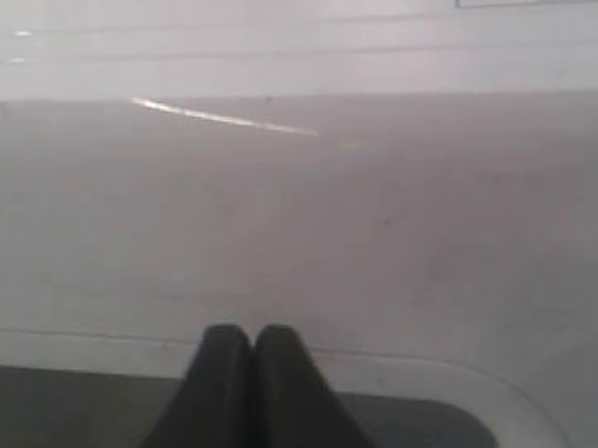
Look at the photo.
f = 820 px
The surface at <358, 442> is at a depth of 8.6 cm.
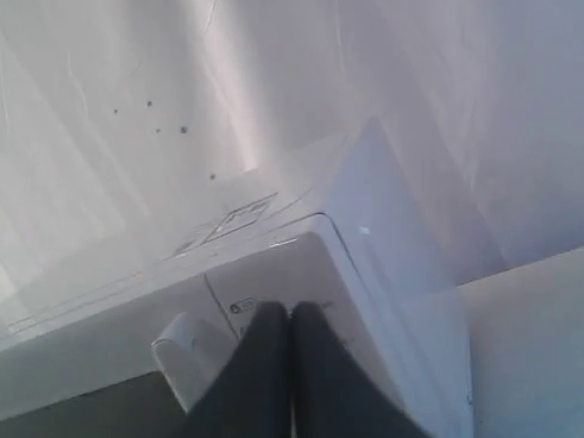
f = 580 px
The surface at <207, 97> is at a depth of 80.4 cm.
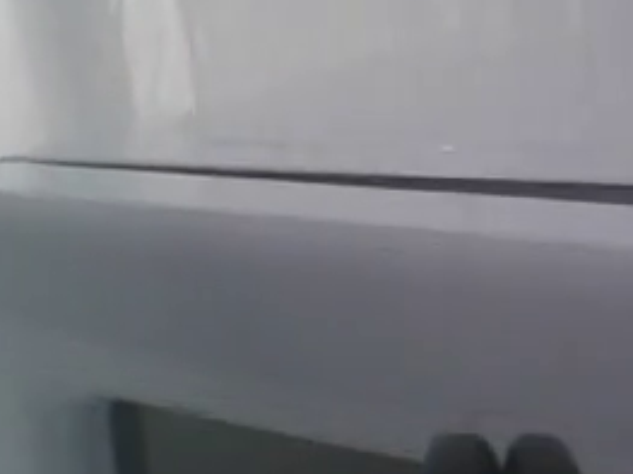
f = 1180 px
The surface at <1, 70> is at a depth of 99.3 cm.
